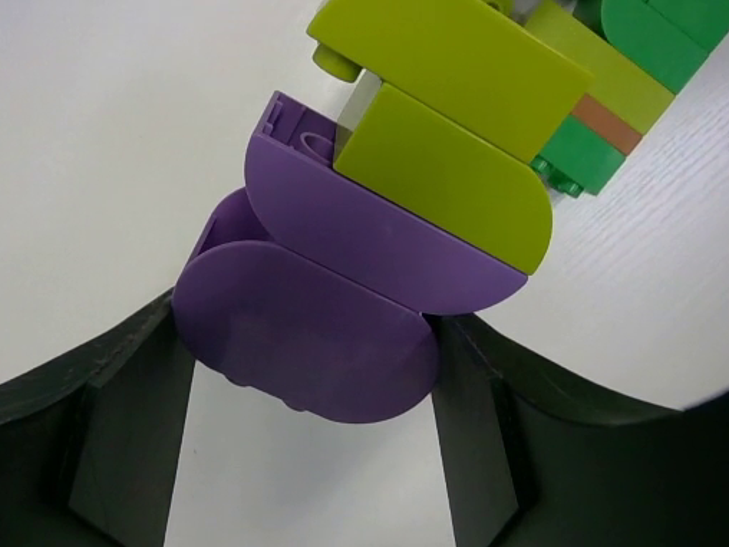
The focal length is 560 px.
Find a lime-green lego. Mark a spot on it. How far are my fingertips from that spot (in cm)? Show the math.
Where the fingertips would meet: pixel (311, 300), depth ≈ 14.9 cm
Lime-green lego: pixel (412, 157), depth ≈ 10.4 cm
Forward = object depth - fingertip depth = 10.4 - 14.9 = -4.5 cm
Right of the fingertips ≈ 2.1 cm
Down from the fingertips ≈ -3.2 cm
Distance = √(forward² + right² + down²) = √((-4.5)² + 2.1² + (-3.2)²) = 5.9 cm
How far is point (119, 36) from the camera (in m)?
0.25
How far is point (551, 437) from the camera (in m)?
0.06
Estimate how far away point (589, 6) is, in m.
0.22
